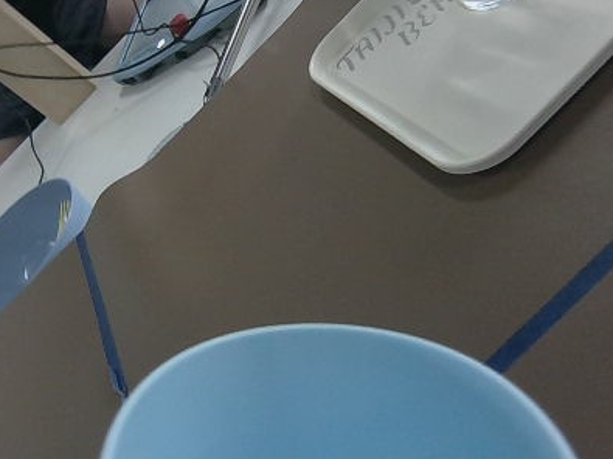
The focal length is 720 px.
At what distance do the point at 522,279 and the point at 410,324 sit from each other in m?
0.057

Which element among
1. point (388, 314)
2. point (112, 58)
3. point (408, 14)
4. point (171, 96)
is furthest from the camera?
point (112, 58)

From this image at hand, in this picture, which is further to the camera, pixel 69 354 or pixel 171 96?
pixel 171 96

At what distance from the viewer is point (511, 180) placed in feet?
1.199

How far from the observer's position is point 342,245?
415mm

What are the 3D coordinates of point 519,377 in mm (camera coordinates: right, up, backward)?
(87, -60, -305)

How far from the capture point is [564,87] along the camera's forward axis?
35.8cm

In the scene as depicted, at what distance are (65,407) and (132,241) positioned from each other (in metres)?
0.140

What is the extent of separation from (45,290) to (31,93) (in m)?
0.628

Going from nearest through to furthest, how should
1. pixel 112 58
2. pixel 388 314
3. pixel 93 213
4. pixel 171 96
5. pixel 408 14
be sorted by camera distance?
1. pixel 388 314
2. pixel 408 14
3. pixel 93 213
4. pixel 171 96
5. pixel 112 58

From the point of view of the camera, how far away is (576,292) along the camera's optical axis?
12.21 inches

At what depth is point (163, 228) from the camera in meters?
0.553

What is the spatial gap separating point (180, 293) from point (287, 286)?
0.328 ft

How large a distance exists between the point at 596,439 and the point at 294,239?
21.8cm

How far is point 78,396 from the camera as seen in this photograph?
0.495m

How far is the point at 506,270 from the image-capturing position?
338 mm

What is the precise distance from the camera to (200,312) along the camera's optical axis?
463 mm

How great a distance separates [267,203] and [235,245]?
0.036m

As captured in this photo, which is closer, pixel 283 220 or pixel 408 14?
pixel 283 220

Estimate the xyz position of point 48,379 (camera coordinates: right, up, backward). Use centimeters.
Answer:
(-19.2, -11.2, -53.4)

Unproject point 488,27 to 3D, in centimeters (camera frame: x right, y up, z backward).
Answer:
(11.0, 12.4, -44.1)

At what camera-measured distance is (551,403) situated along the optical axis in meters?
0.290

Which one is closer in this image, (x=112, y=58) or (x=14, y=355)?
(x=14, y=355)
